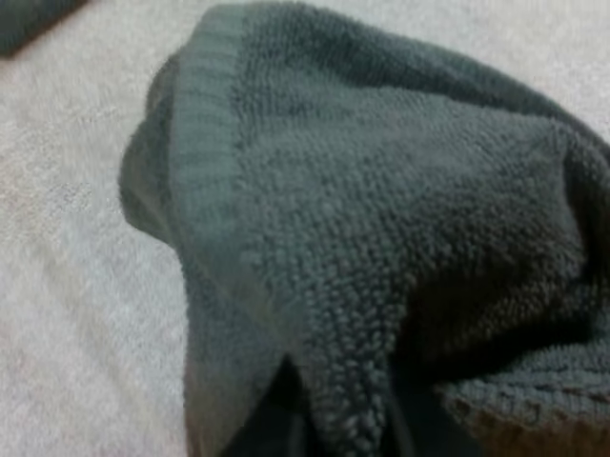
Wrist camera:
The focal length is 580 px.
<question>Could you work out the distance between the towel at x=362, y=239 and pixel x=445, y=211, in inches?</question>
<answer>Approximately 0.8 in</answer>
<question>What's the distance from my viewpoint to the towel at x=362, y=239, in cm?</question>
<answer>Approximately 10.8 cm</answer>
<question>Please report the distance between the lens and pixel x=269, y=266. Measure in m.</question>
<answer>Approximately 0.110 m</answer>
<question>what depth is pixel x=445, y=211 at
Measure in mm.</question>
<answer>Approximately 117 mm</answer>
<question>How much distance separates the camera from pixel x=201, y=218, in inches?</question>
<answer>Approximately 5.0 in</answer>
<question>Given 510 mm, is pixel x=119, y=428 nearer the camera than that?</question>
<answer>Yes</answer>
